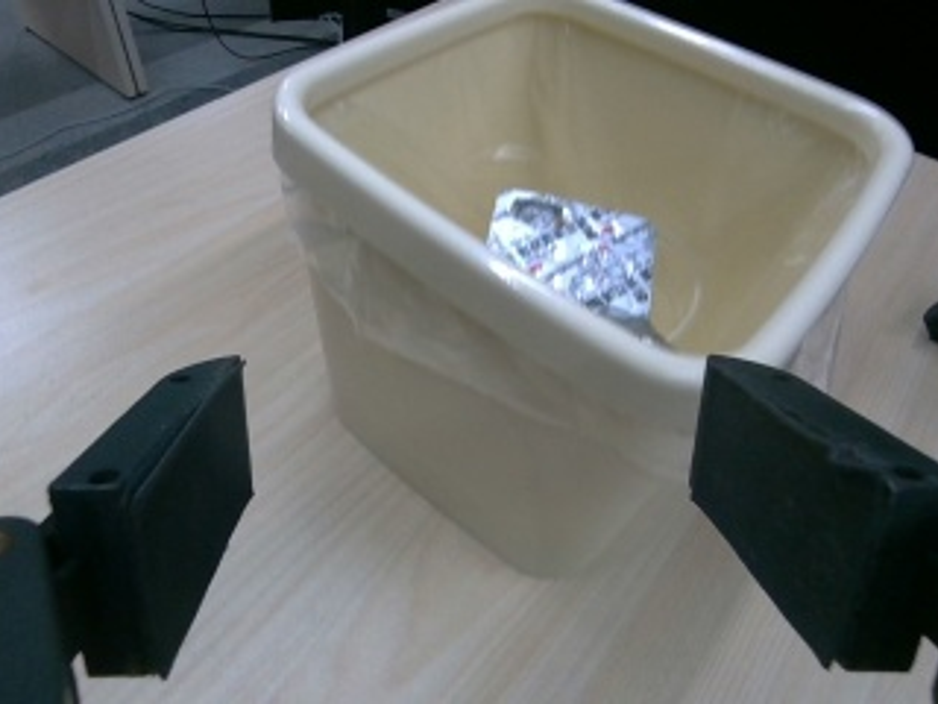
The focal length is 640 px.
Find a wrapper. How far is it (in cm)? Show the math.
Pixel: (573, 250)
Endpoints: (496, 208), (653, 281)
Apparent size = √((653 − 496)² + (281 − 208)²) = 173 px
True size ≈ 6.0 cm
Distance = focal length × true size / apparent size = 640 × 6.0 / 173 = 22.2 cm
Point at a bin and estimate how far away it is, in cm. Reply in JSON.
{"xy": [532, 353], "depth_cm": 15.1}
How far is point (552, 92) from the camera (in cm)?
27.5
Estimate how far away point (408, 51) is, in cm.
21.9
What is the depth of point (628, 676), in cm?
23.3
